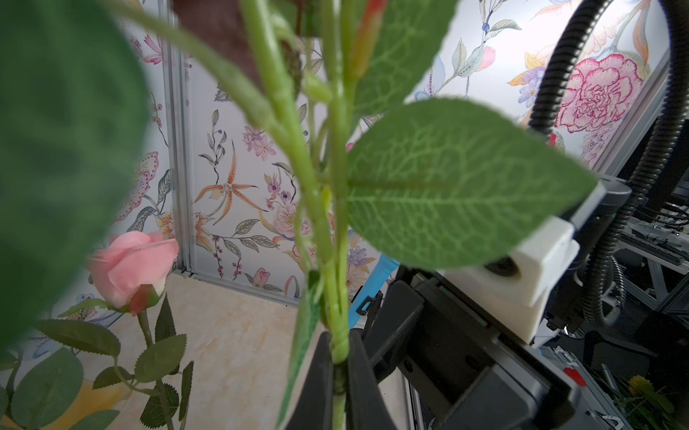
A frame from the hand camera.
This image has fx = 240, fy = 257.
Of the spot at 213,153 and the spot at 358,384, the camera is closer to the spot at 358,384.
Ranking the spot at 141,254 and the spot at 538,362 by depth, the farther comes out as the spot at 141,254.
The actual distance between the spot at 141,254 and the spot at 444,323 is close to 22 centimetres.
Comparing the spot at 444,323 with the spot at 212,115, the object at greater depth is the spot at 212,115.
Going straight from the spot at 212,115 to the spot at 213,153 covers 9 centimetres.
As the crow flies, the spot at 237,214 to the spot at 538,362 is 74 centimetres.
